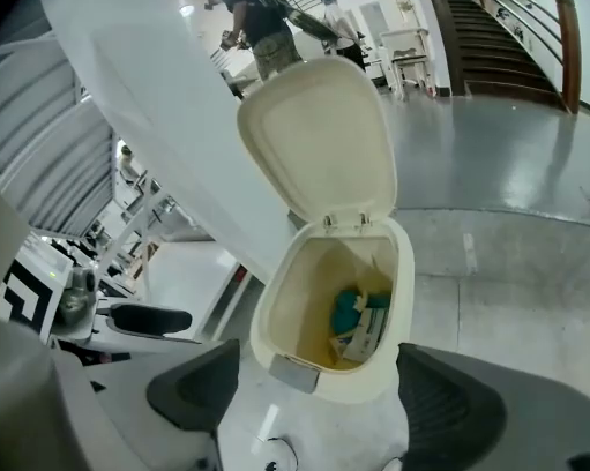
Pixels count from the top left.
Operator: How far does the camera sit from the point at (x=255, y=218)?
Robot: about 20.1 inches
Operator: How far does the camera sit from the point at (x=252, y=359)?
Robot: about 23.8 inches
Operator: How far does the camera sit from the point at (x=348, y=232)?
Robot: about 11.5 inches
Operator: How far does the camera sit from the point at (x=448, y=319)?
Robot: about 14.2 inches
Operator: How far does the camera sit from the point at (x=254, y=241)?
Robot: about 20.1 inches
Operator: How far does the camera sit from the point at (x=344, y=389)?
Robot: about 5.3 inches
